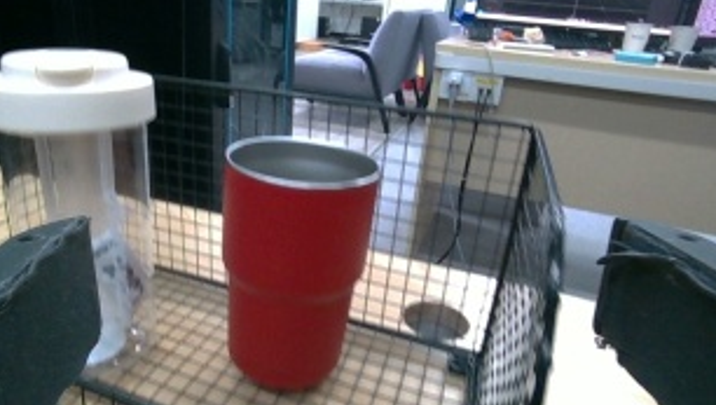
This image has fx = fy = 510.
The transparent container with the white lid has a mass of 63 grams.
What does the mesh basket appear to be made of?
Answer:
Black metal wire.
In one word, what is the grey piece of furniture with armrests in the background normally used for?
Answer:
Sitting
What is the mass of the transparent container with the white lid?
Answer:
The transparent container with the white lid has a mass of 63 grams.
What's the camera depth reading for the bottle at (x=71, y=176)? I need it in m. No need to be exact. Answer in a sentence.
Answer:
The bottle at (x=71, y=176) appears at a camera distance of 0.23m.
How far back from the lens is the tumbler at (x=300, y=261)? I need it in m. No need to be exact. Answer in a sentence.
Answer:
Relative to the camera, the tumbler at (x=300, y=261) sits at a depth of 0.25m.
Check whether the distance from the camera to the spot at (x=642, y=127) exceeds 3m.
Answer:
No.
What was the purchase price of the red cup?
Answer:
The photo cannot show this.
